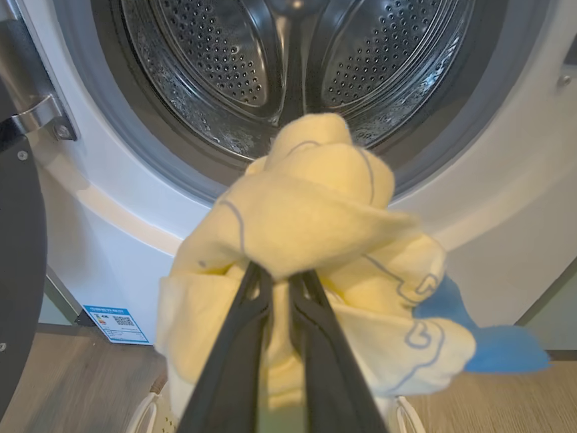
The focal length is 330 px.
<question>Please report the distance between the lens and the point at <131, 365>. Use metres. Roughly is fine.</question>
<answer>Roughly 0.55 m from the viewpoint.</answer>
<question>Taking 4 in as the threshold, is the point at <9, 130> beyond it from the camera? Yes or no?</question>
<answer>Yes.</answer>
